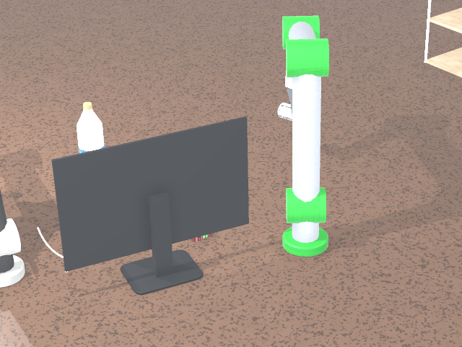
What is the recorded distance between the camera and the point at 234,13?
515.8 cm

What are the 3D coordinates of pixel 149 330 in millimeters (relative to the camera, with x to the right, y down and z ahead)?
(-227, 438, 2930)

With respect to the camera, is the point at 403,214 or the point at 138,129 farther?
the point at 138,129

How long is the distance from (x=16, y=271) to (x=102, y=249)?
29.8 cm

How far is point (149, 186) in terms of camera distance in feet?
9.908

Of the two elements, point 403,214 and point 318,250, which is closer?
point 318,250

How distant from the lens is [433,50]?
467.2 cm

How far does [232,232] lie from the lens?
3.372m

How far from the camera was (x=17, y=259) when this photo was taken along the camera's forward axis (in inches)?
125.83

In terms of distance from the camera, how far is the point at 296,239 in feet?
10.669

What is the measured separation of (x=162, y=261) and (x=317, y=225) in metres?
0.496

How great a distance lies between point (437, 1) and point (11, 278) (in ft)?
9.669

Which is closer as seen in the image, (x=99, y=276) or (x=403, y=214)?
(x=99, y=276)

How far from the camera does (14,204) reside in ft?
11.678

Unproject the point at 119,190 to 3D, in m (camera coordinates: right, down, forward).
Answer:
(-0.318, 0.048, 2.982)

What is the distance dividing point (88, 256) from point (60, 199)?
21.9 centimetres

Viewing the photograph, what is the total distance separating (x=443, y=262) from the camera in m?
3.189
